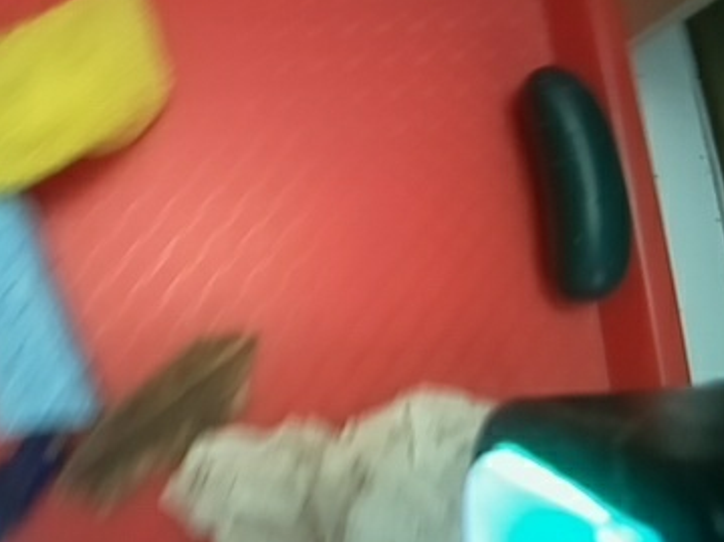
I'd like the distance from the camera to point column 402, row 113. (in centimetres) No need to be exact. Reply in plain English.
Roughly 22 centimetres.

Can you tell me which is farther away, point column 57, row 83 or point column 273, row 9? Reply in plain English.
Point column 273, row 9 is more distant.

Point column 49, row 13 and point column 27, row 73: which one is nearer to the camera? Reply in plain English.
Point column 27, row 73, I think.

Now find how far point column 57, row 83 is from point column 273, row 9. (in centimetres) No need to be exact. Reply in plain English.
Around 8 centimetres.

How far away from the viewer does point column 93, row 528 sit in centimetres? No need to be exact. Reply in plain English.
I'd estimate 18 centimetres.

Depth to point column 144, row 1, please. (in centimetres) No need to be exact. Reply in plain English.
About 20 centimetres.

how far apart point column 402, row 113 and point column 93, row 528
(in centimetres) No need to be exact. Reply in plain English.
The distance is about 16 centimetres.

